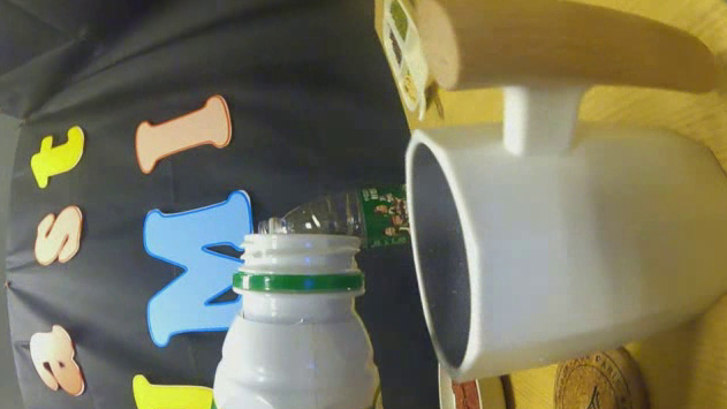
Q: Distance between the point at (372,35) and the point at (135,362) please
In mm, please.
A: 1067 mm
Q: Compute the norm of the vector from the point at (414,346) to the point at (285,158). In mm, please.
A: 515 mm
Q: Can you measure the point at (322,119) to the point at (308,164) in mm?
A: 123 mm
Q: How far back from the lens is the point at (308,164) in mm?
A: 792 mm
Q: depth from camera for the point at (6,258)
In mm, please.
A: 812 mm
